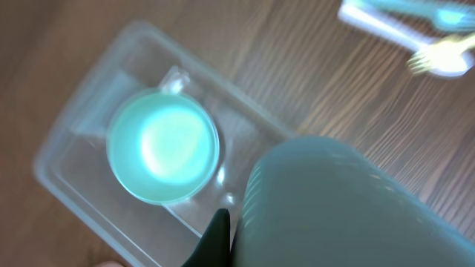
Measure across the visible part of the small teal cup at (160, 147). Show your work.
Physical size ≈ 12.2 cm
Opposite edges: (122, 185), (202, 108)
Size in the image = √((202 - 122)² + (185 - 108)²) = 111 px
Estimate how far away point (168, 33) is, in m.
0.324
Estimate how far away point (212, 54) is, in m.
0.317
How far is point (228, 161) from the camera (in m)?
0.314
